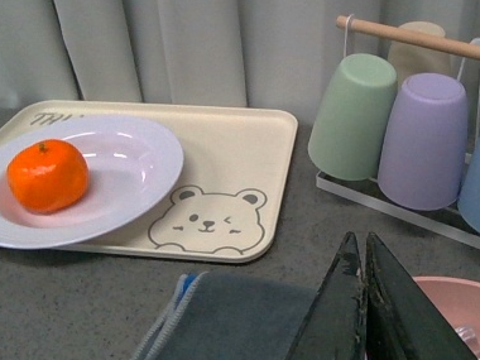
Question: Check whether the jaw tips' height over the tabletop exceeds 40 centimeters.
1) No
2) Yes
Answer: 1) No

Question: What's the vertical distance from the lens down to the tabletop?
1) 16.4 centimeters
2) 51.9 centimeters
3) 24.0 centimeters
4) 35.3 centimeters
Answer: 4) 35.3 centimeters

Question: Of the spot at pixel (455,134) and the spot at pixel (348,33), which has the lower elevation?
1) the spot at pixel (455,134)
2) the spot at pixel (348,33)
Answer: 1) the spot at pixel (455,134)

